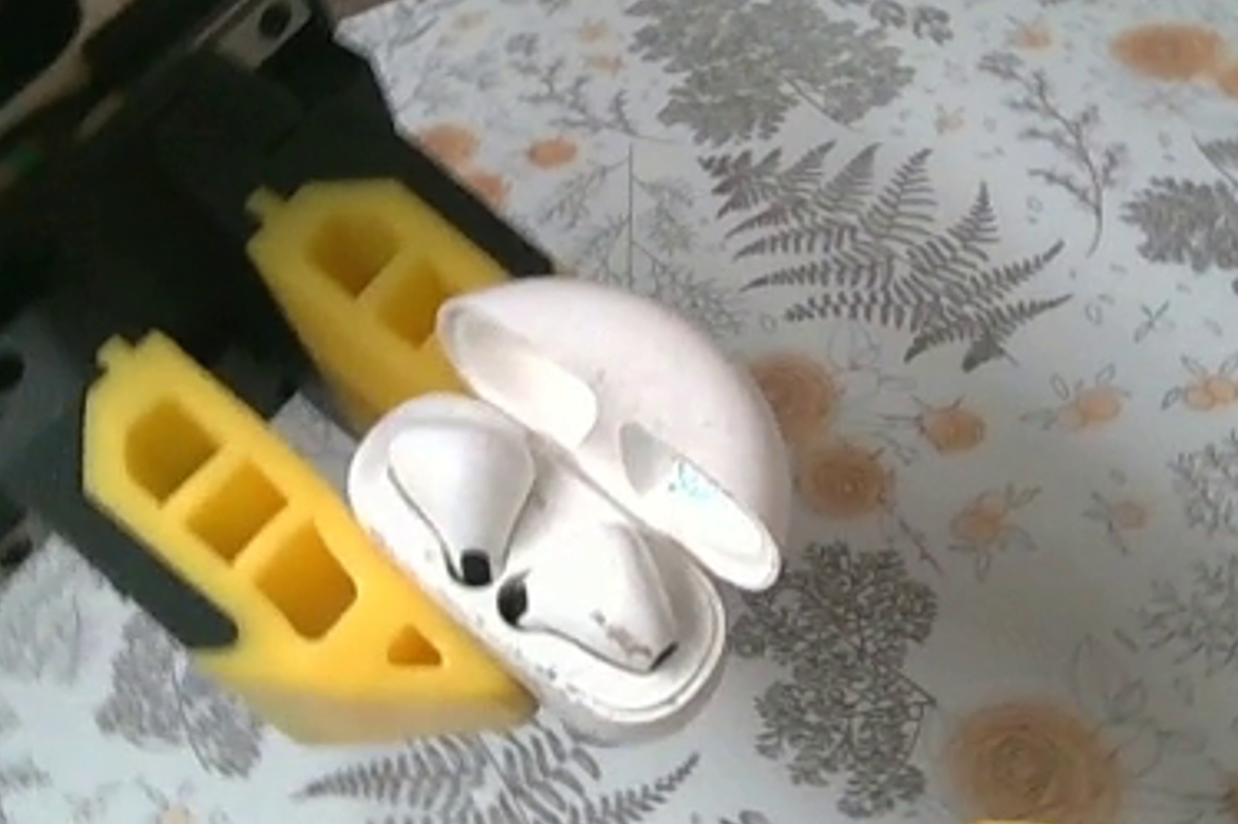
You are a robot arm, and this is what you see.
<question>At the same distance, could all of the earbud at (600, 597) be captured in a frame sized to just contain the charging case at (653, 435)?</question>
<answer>Yes.</answer>
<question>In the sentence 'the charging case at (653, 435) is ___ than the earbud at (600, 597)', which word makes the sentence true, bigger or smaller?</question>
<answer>Bigger.</answer>
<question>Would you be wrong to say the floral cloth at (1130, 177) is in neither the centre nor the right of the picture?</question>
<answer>Yes.</answer>
